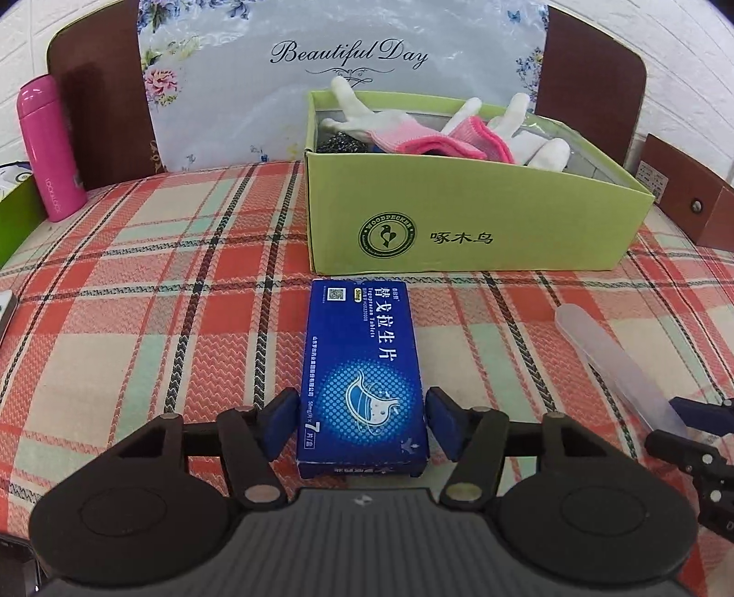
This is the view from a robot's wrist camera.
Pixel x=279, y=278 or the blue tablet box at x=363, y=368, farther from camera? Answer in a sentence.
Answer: For pixel x=279, y=278 versus the blue tablet box at x=363, y=368, the deeper object is pixel x=279, y=278.
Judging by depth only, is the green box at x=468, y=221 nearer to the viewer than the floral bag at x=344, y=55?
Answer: yes
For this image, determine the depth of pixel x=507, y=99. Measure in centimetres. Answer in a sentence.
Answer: From where the picture was taken, pixel x=507, y=99 is about 33.6cm away.
